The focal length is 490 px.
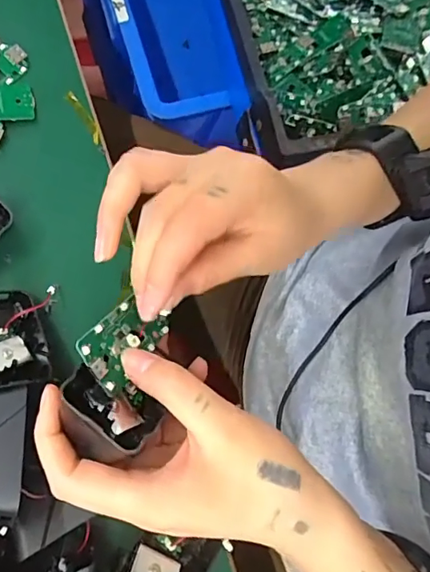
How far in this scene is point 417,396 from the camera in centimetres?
30.8

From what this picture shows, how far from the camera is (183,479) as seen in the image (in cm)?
22.6

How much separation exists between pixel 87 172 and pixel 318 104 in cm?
23.6

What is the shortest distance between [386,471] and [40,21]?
41.9cm

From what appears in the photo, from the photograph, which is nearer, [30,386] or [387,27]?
[30,386]

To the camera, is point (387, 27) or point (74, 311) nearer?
point (74, 311)

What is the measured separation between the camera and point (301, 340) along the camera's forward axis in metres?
0.440

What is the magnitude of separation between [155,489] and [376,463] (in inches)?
7.75

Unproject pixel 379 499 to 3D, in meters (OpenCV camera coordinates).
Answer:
(0.100, 0.141, 0.373)

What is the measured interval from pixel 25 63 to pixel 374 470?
391mm

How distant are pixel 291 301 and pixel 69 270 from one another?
0.203 metres

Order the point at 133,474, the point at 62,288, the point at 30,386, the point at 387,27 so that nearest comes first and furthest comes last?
the point at 133,474, the point at 30,386, the point at 62,288, the point at 387,27

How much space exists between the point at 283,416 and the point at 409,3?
417mm

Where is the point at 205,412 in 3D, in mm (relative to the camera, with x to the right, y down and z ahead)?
(-8, 57, 232)

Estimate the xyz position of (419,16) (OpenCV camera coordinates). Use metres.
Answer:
(0.187, -0.263, 0.519)

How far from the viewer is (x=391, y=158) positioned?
33.7 cm

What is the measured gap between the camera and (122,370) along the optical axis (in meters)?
0.242

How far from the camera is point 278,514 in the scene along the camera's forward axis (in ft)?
0.772

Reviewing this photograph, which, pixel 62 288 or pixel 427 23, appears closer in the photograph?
pixel 62 288

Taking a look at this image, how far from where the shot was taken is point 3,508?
23.3cm

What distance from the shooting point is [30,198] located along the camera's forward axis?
33.9 centimetres

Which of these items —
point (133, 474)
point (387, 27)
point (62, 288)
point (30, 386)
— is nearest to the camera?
point (133, 474)

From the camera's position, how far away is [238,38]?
0.458m
